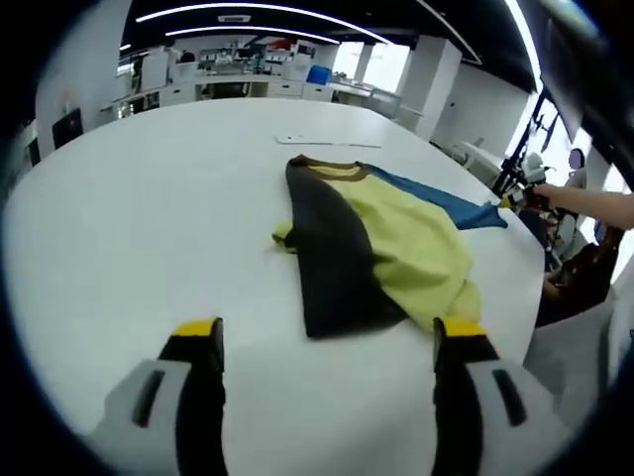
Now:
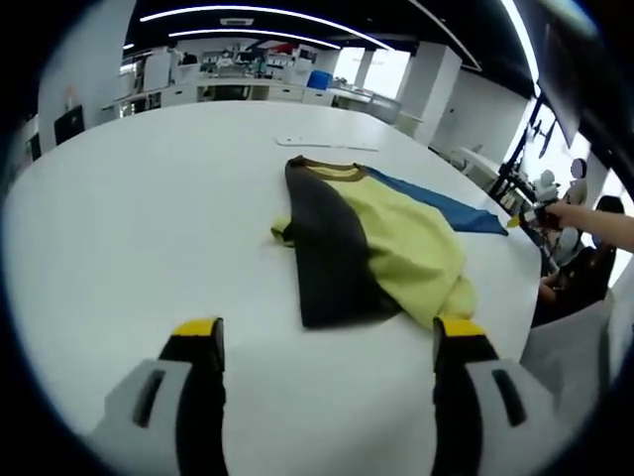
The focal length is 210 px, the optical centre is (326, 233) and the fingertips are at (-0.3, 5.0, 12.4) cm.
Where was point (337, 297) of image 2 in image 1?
[341, 305]
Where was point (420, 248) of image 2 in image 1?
[426, 252]
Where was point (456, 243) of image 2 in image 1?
[462, 246]
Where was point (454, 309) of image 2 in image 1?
[459, 315]
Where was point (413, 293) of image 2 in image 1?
[418, 298]
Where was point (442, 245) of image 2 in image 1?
[448, 248]
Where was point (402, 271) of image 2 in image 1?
[408, 277]
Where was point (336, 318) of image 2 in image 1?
[340, 327]
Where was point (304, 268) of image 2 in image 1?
[307, 275]
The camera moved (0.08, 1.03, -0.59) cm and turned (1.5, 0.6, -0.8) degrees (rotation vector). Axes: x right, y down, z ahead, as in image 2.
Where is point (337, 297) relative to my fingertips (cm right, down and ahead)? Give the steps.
In image 1: (341, 305)
Lens distortion: too large to triangulate
Estimated depth ~ 17.1 cm
Right of the camera ~ 0.9 cm
Down from the camera ~ 5.4 cm
From the fingertips = (right, down, depth) - fingertips = (0.9, 5.4, 17.1) - (-0.3, 5.0, 12.4) = (1.2, 0.4, 4.7) cm
Between the fingers? no
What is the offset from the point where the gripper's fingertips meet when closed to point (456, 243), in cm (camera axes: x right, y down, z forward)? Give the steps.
In image 1: (462, 246)
Lens distortion: significant, but it mostly cancels in the depth
With the camera's turn undone = (462, 246) rotated by (-1.5, -0.6, 0.8) degrees = (459, 253)
Shift in y = 253 - 243 = 10 px
Pixels from centre = 253 - 233 = 20 px
Depth = (focal length * move down - pixels from centre * move ahead) / shift = (210 * 1.03 - 20 * (-0.59)) / 10 = (216.3 - (-11.8)) / 10 = 228.1 / 10 = 22.8 cm
Right of the camera ~ 16.4 cm
Down from the camera ~ 1.3 cm
From the fingertips = (right, down, depth) - fingertips = (16.4, 1.3, 22.8) - (-0.3, 5.0, 12.4) = (16.7, -3.7, 10.4) cm
Between the fingers? no
